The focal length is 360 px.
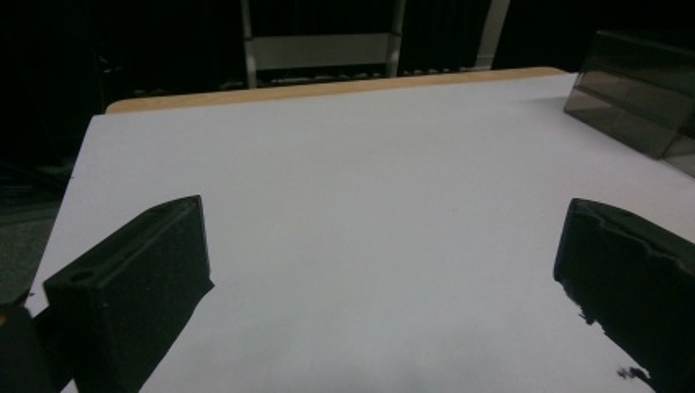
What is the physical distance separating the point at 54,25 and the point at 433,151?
1.494 meters

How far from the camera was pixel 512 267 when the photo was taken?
0.239 meters

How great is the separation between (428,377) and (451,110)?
36.0cm

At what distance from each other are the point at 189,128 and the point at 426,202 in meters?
0.263

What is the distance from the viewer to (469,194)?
308mm

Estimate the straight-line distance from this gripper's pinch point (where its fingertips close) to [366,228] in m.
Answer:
0.151

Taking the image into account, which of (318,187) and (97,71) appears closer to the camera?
(318,187)

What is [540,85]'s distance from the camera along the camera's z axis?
22.13 inches

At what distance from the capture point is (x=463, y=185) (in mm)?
317

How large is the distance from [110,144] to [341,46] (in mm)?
1633

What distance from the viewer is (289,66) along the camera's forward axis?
5.791ft

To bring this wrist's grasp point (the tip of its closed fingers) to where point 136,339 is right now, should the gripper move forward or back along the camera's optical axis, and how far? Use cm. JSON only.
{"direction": "back", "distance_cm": 5.1}

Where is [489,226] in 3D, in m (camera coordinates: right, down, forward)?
(0.109, 0.023, 0.273)

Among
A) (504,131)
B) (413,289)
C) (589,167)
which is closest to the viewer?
(413,289)

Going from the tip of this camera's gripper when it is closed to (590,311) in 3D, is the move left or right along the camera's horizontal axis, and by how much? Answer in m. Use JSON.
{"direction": "right", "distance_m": 0.047}

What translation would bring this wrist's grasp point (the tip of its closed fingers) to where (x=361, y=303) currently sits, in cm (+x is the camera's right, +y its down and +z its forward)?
(-0.1, 5.6, 9.6)

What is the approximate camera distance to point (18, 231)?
123.5 centimetres

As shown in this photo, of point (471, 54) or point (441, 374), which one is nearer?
point (441, 374)

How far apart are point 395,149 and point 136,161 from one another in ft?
0.805

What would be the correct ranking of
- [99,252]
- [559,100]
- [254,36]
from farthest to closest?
[254,36]
[559,100]
[99,252]

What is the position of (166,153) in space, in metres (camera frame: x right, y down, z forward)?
(-0.172, -0.042, 0.337)

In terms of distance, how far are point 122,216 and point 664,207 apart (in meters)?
0.446

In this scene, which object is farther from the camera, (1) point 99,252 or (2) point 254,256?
(2) point 254,256

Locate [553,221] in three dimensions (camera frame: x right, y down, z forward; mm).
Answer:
(164, 20, 282)

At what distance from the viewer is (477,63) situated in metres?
2.686

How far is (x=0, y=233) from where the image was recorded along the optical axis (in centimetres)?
122.5

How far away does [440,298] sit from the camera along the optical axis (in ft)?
0.709
